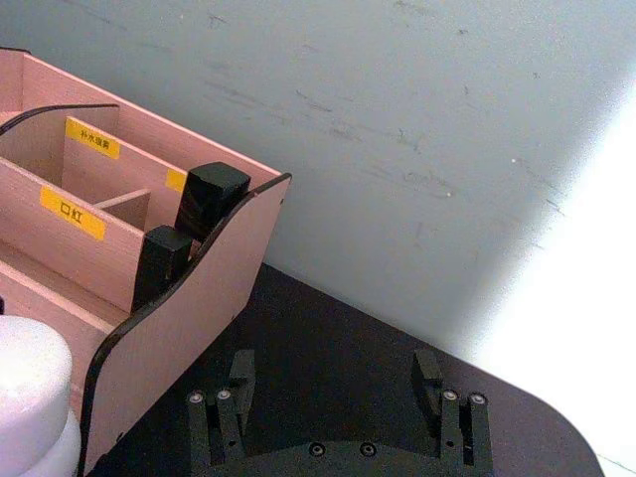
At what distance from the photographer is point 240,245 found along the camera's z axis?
0.274m

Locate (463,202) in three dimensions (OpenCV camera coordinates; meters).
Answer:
(0.144, -0.035, 0.379)

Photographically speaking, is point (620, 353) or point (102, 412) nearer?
point (102, 412)

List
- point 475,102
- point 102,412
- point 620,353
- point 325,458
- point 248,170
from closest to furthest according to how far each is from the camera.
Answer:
point 325,458 → point 102,412 → point 248,170 → point 475,102 → point 620,353

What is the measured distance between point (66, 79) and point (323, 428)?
1.196ft

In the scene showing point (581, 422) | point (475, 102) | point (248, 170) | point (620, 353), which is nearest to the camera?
point (248, 170)

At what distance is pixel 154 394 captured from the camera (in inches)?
9.75

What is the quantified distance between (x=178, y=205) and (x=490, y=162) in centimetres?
27.6

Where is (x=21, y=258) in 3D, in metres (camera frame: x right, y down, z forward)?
(-0.198, 0.014, 0.261)

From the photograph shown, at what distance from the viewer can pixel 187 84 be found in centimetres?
41.3

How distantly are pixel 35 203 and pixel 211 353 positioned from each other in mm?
160

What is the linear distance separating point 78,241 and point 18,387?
0.177 meters

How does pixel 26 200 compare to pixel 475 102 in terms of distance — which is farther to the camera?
pixel 475 102

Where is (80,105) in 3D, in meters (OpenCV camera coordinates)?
(-0.182, -0.103, 0.301)

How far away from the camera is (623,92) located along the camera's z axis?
315mm

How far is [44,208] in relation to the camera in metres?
0.244

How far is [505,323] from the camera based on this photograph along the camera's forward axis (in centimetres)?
41.1

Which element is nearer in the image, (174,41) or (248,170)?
(248,170)

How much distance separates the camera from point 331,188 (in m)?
0.411

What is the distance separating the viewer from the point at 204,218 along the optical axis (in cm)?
23.6

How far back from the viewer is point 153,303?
195mm

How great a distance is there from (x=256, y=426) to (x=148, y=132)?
9.91 inches

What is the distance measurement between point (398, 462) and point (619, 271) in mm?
373
